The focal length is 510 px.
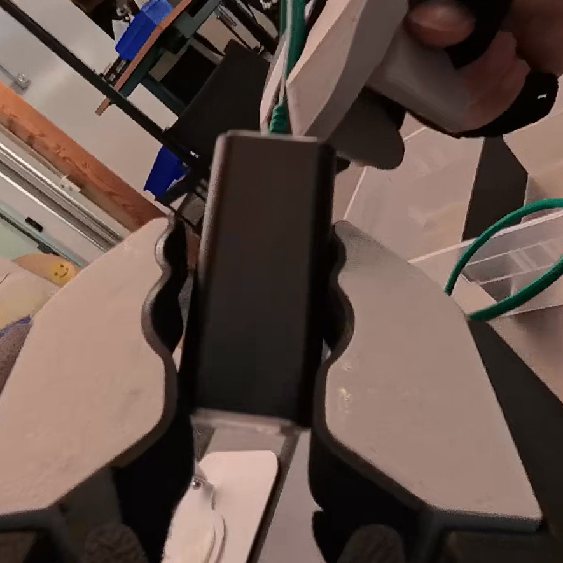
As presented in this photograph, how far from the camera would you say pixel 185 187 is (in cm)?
255.8

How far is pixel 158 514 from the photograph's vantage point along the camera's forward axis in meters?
0.076

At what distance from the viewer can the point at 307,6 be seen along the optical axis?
7.68 inches

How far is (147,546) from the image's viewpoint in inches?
23.62

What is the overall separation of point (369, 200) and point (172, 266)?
511 mm

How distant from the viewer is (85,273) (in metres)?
0.104

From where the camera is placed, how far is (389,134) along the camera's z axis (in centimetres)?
20.7

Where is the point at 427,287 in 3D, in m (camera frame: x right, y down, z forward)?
(0.028, 0.001, 0.103)

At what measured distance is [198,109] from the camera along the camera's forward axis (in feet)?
3.674

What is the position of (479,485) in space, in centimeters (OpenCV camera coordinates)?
(2.5, 2.6, 6.8)

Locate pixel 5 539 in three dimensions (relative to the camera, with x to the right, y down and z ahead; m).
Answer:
(-0.033, 0.030, 0.060)

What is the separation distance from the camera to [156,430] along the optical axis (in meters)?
0.073

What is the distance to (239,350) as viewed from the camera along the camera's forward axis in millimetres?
102
